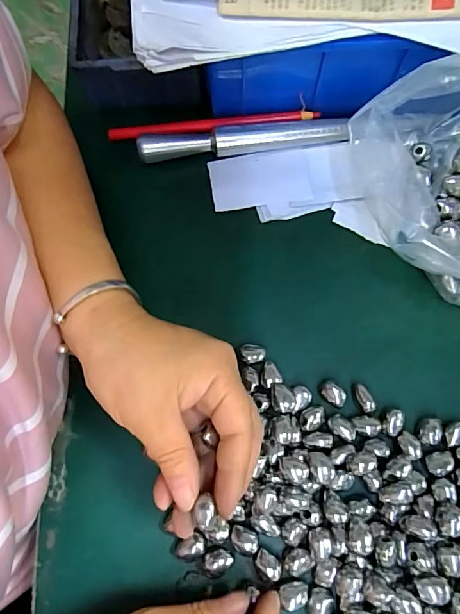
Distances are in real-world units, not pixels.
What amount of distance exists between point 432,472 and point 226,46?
0.299m

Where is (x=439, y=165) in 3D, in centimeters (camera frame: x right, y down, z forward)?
(14.4, -9.8, 29.6)

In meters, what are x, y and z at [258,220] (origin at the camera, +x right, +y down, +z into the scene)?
(0.022, -0.067, 0.335)

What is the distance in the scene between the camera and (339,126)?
1.086 ft

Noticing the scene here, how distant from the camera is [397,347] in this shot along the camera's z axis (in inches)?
12.10

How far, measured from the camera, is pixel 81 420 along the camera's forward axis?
297mm

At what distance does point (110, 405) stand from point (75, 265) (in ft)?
0.261

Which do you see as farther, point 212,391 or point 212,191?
point 212,191

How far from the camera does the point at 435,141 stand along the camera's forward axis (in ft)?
0.986

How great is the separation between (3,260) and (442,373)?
0.282 m

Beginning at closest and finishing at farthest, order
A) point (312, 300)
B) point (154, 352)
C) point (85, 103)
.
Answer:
point (154, 352), point (312, 300), point (85, 103)

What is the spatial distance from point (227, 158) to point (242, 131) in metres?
0.023

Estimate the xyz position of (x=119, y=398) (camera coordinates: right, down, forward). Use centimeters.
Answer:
(-5.5, 4.5, 21.3)

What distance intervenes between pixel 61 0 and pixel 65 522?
1.890 metres

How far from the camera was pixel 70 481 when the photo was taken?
28.7 centimetres

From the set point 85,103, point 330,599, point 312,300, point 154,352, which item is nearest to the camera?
point 154,352

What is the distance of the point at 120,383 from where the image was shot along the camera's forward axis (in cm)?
21.3

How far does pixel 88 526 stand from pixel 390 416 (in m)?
0.211

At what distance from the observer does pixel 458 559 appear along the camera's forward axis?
0.838ft

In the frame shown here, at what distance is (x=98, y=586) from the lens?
0.887 feet

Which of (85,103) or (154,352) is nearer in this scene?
(154,352)

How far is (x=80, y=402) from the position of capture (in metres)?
0.300

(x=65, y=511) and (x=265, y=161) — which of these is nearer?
(x=65, y=511)
